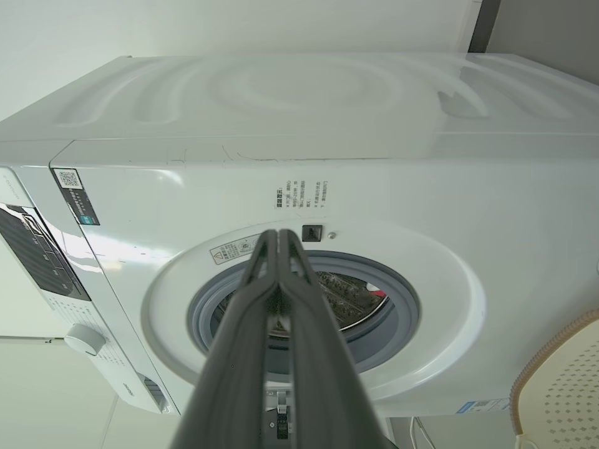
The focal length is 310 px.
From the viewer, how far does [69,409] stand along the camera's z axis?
3.600 ft

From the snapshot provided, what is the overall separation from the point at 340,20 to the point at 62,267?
0.735 m

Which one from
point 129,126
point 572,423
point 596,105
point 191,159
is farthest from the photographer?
point 572,423

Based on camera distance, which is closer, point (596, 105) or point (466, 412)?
point (596, 105)

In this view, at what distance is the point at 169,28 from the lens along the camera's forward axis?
25.97 inches

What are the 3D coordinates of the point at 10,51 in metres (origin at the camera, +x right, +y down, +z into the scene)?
(-0.678, -0.408, 0.636)

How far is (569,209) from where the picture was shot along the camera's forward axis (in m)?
0.322

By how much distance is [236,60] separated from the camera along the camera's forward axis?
595 millimetres

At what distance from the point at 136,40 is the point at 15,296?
114.2 centimetres

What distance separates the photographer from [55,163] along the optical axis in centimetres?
25.6

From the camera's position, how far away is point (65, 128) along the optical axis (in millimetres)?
307

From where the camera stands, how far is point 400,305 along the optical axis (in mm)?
436

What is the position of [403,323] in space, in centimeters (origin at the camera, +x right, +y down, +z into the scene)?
(15.2, 14.6, 46.7)

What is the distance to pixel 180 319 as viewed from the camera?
1.427 feet

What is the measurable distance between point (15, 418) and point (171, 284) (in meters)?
1.324

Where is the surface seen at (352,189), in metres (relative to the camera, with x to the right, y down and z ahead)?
(0.048, -0.033, 0.288)

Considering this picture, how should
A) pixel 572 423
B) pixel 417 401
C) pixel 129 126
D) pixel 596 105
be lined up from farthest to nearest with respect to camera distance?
pixel 417 401, pixel 572 423, pixel 596 105, pixel 129 126

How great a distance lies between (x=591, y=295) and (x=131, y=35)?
0.960 meters

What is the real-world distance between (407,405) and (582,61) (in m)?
0.695

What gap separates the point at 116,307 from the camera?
38.7cm

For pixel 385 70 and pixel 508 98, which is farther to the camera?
pixel 385 70

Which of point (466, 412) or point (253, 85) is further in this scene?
point (466, 412)

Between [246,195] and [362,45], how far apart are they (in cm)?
63.2
